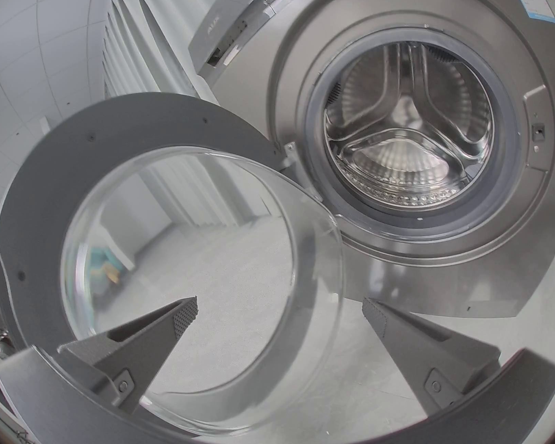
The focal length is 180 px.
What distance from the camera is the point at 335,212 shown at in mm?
346

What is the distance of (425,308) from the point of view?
348mm

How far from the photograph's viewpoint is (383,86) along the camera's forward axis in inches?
13.10

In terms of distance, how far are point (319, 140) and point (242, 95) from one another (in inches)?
6.50

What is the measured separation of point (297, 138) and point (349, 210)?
0.166 metres

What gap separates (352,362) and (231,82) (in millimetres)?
718

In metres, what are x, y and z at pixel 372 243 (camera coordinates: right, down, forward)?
(0.189, 0.045, 0.334)

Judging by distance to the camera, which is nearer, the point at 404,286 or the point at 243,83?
the point at 243,83

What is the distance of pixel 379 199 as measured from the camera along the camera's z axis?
34.6 centimetres

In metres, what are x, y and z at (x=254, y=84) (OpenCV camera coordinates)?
(-0.039, -0.231, 0.251)

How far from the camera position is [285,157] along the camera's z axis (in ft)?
1.021

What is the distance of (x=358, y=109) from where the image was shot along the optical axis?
0.423 metres

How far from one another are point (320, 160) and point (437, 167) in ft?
1.219

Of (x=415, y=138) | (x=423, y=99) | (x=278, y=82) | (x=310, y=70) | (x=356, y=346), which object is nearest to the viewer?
(x=310, y=70)

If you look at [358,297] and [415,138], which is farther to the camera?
[358,297]

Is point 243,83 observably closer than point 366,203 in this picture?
Yes

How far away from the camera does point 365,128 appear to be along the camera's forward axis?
0.446 meters

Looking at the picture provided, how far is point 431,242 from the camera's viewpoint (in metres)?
0.240

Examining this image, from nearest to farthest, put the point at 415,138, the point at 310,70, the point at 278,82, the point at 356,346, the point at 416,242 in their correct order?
the point at 310,70 → the point at 278,82 → the point at 416,242 → the point at 415,138 → the point at 356,346

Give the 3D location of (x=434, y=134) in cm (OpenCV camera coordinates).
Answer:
(40.5, -21.7, 33.6)

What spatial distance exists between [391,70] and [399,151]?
0.719ft

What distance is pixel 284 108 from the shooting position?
0.261m

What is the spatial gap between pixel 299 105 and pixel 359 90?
0.283 metres
